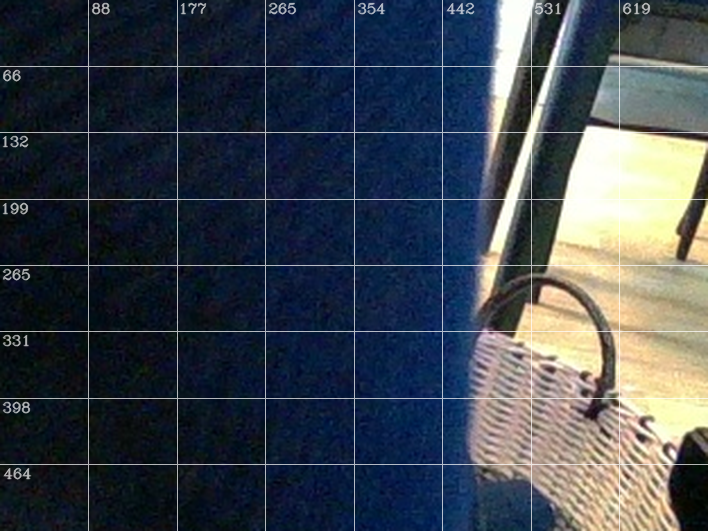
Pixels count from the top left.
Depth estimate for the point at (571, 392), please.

The camera is 0.728 metres from the point at (571, 392).

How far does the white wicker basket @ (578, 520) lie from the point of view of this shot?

Close to 0.709 metres.

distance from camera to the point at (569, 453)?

0.725 metres from the camera.

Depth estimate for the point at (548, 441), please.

The point at (548, 441) sits about 0.742 metres away.

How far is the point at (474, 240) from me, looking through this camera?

Depth: 0.070 metres.

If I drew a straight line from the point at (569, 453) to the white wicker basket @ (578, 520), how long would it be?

The distance is about 0.051 metres.

